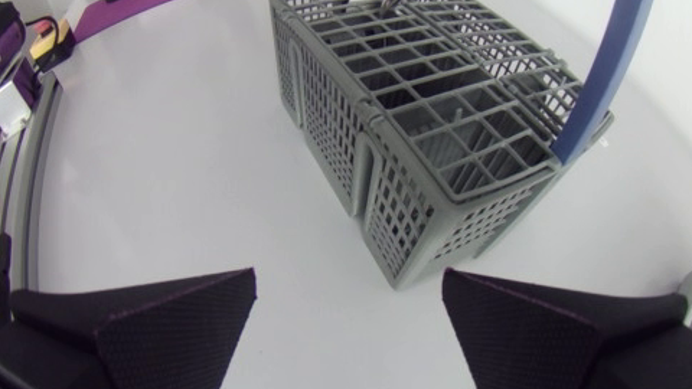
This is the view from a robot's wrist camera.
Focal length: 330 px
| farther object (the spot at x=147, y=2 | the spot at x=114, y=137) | spot at x=147, y=2 |
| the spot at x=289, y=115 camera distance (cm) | 29.7 |
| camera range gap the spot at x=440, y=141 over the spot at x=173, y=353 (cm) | 6.5 |
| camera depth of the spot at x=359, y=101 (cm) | 14.1 |
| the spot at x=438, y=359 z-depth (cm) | 18.8 |
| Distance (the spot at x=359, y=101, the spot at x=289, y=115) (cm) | 16.9 |
